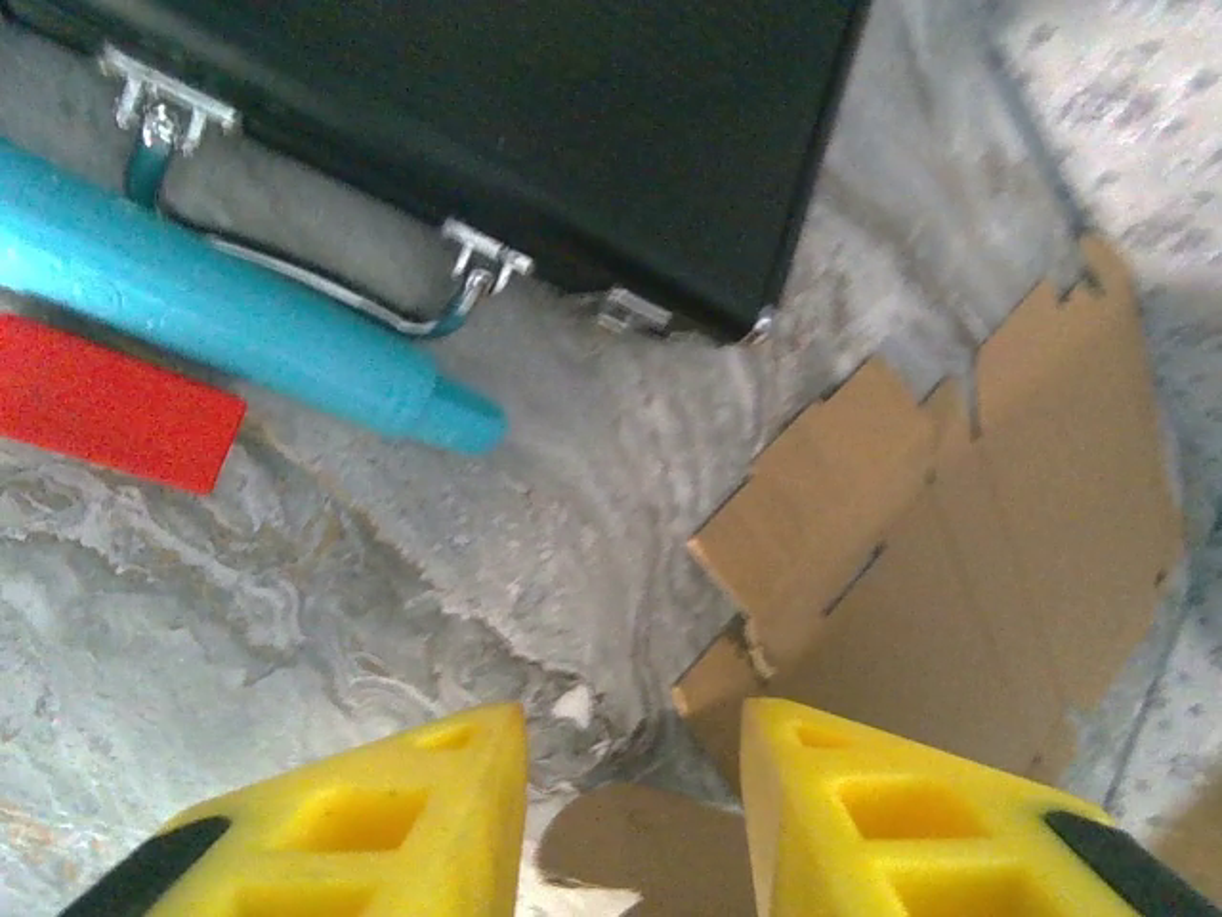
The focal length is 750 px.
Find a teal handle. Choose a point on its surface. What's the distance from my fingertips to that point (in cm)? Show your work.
Where the fingertips would meet: pixel (630, 741), depth ≈ 9.3 cm
Teal handle: pixel (83, 249), depth ≈ 18.2 cm
Ahead = object depth - fingertip depth = 18.2 - 9.3 = 8.9 cm
Right of the fingertips ≈ -13.4 cm
Down from the fingertips ≈ -8.7 cm
Total distance = √(ahead² + right² + down²) = √(8.9² + (-13.4)² + (-8.7)²) = 18.3 cm
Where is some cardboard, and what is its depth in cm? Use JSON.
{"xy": [944, 583], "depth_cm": 47.2}
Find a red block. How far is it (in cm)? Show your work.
Pixel: (79, 400)
Opposite edges: (88, 458), (125, 356)
Apparent span = √((125 - 88)² + (458 - 356)²) = 109 px
Actual span ≈ 2.9 cm
Distance from the camera = focal length · actual span / apparent span = 750 · 2.9 / 109 = 20.0 cm
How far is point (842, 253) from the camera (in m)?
0.381
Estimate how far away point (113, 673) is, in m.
0.230
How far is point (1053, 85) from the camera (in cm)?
44.7
